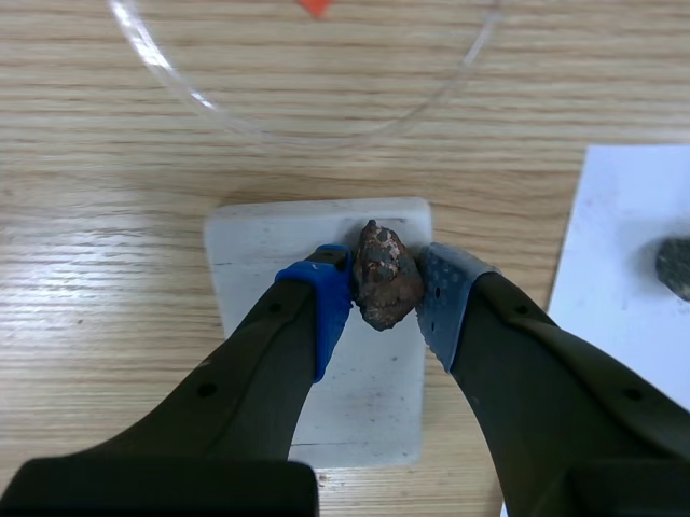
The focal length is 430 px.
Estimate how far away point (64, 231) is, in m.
0.122
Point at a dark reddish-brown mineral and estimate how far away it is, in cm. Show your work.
Position in the image: (389, 285)
Edge pixels: (355, 286), (413, 258)
Apparent span = sqrt((413 - 355)**2 + (286 - 258)**2) = 64 px
Physical span ~ 1.9 cm
Distance = focal length * physical span / apparent span = 430 * 1.9 / 64 = 12.8 cm
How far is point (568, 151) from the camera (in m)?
0.113
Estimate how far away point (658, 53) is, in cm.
10.2
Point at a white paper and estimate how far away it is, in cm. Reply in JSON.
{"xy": [609, 301], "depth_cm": 13.6}
